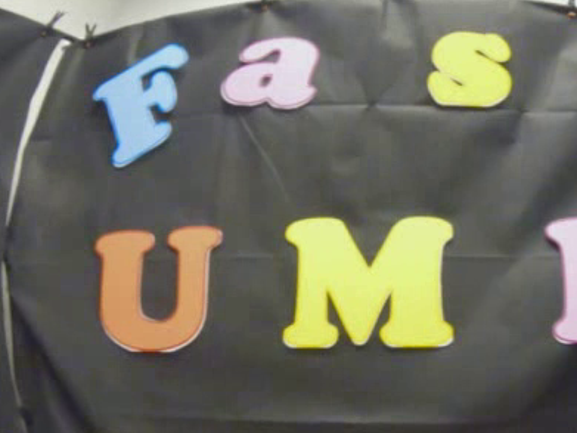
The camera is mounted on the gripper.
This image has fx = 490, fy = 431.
**Is it the surface at (230, 40) or the surface at (461, 132) that's farther from the camera?
a) the surface at (461, 132)
b) the surface at (230, 40)**
b)

**Is it the surface at (529, 413) or the surface at (241, 259) that's farther from the camera?
a) the surface at (241, 259)
b) the surface at (529, 413)**
a)

**From this vantage point, how far off is the surface at (533, 11)?
a) 1.078 metres
b) 2.369 metres**
a)

**does the surface at (256, 265) sit further than 0.77 metres away from the lens
a) No
b) Yes**
b)

**What's the camera's distance to the surface at (257, 67)?
a) 0.560 metres
b) 1.141 metres**
b)

**What's the straight distance from the surface at (230, 40) over to the surface at (256, 265)?
a) 0.147 metres
b) 0.244 metres
c) 0.675 metres
d) 0.406 metres**
c)

**How long would a straight line from the surface at (529, 413) to the surface at (461, 132) be?
a) 0.168 metres
b) 0.272 metres
c) 0.441 metres
d) 0.713 metres**
d)

**Tell me how far it is between the surface at (257, 67) and the surface at (241, 259).
a) 0.354 metres
b) 0.234 metres
c) 0.534 metres
d) 0.805 metres**
c)

